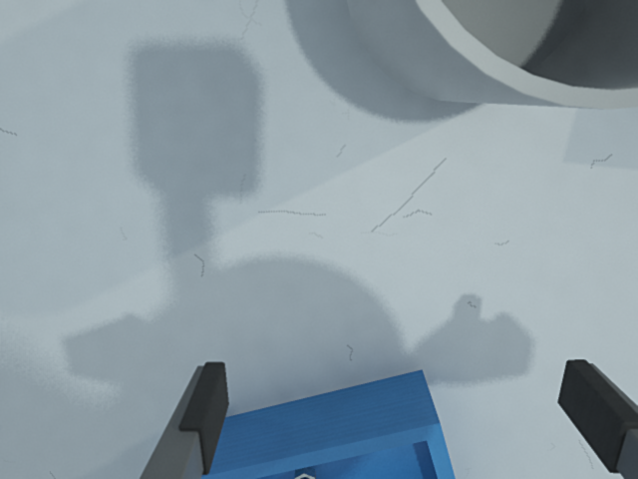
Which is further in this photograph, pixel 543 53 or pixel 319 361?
pixel 319 361

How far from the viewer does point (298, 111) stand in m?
0.16

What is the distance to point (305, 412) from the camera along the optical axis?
0.19m

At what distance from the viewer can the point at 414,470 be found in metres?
0.20

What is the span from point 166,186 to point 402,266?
99 mm

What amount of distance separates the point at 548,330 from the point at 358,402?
8.7 cm

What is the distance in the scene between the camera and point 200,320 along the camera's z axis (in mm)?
185

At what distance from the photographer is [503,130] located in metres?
0.16

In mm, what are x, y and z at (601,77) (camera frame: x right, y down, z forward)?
(63, -36, 96)

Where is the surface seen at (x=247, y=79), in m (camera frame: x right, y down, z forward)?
(-0.026, -0.057, 0.153)

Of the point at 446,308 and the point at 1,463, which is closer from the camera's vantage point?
the point at 446,308

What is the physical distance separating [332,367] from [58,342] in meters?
0.12

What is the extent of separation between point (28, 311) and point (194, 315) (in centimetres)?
7.3

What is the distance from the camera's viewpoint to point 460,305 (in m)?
0.18

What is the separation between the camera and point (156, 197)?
168 millimetres

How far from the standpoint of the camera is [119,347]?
0.624 feet

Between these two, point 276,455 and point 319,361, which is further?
point 319,361
